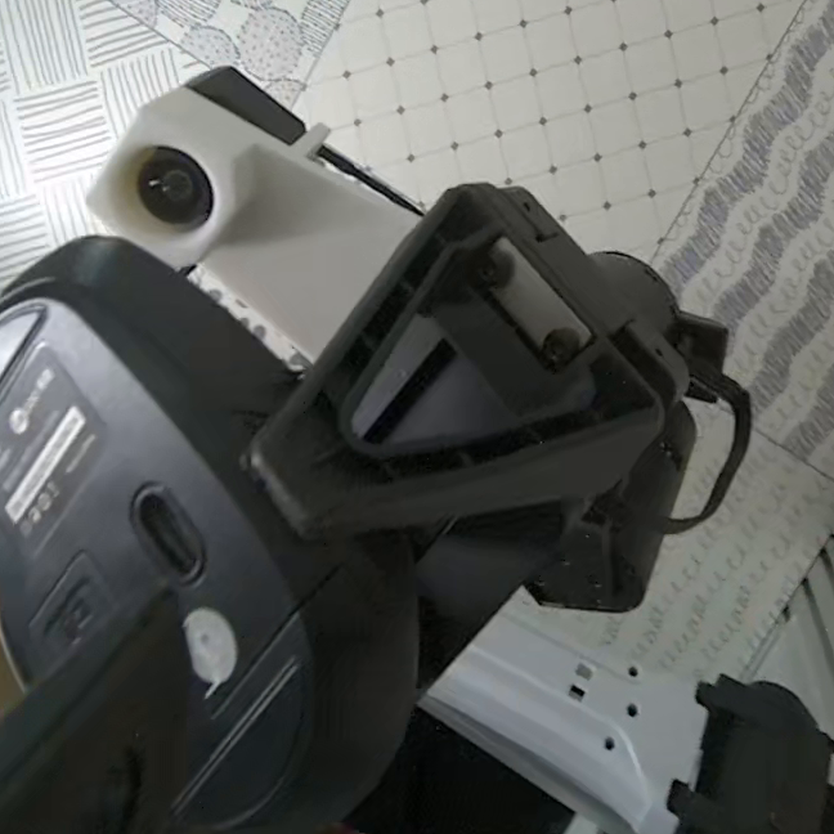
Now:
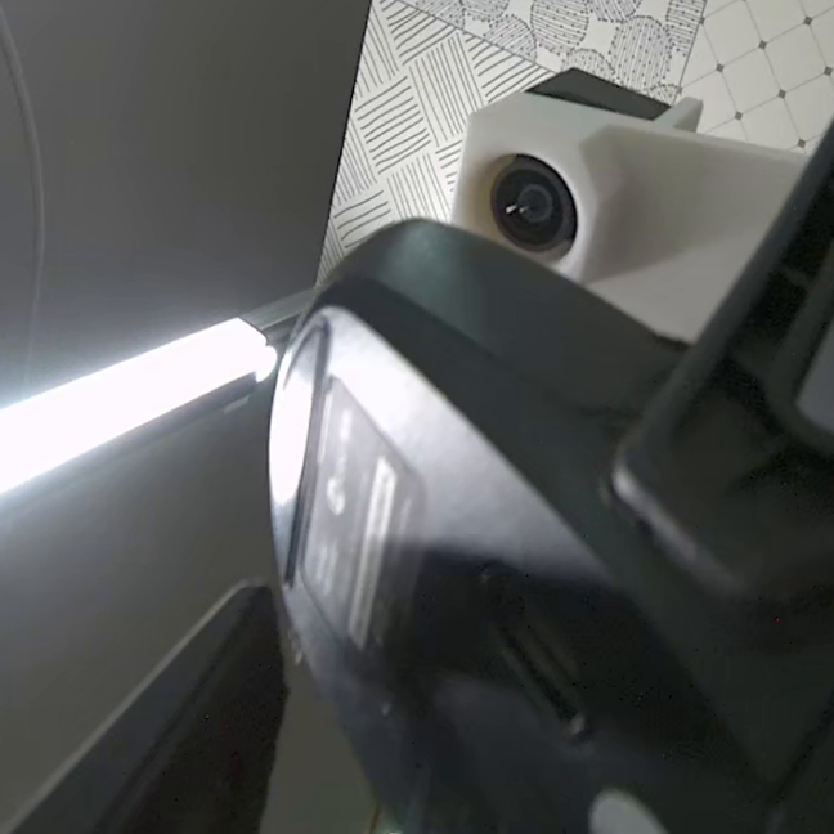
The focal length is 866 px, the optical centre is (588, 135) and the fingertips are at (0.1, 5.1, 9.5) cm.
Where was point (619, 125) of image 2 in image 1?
[265, 146]
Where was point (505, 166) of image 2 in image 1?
[157, 153]
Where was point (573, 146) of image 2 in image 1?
[225, 157]
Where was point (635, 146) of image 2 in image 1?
[273, 166]
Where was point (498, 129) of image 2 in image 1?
[159, 123]
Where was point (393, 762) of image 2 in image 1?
[28, 586]
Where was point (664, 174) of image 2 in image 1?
[291, 190]
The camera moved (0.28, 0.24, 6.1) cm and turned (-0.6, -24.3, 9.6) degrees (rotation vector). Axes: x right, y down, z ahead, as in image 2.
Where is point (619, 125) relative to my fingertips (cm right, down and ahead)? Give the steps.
Match in image 1: (265, 146)
Lens distortion: small, but non-square pixels can throw off triangulation
Depth by eye ≈ 16.3 cm
Right of the camera = (x - centre x) · depth / focal length = (619 - 588) · 16.3 / 866 = 0.6 cm
Down from the camera = (y - centre y) · depth / focal length = (125 - 135) · 16.3 / 866 = -0.2 cm
Offset = (right, down, depth) - fingertips = (0.6, -0.2, 16.3) - (0.1, 5.1, 9.5) = (0.5, -5.3, 6.8) cm
Between the fingers? no
